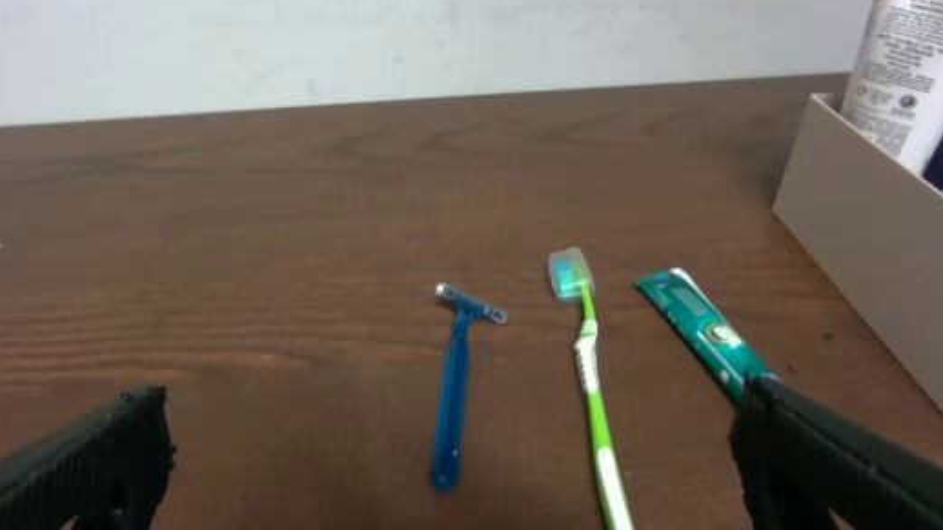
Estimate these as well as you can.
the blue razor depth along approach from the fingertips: 21.5 cm
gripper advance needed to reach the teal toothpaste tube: 16.2 cm
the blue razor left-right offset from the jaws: Right: 2.1 cm
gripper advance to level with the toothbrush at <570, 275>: 23.3 cm
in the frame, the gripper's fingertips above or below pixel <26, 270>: Below
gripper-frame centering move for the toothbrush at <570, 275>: Right: 8.0 cm and down: 12.5 cm
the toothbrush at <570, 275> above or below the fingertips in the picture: Above
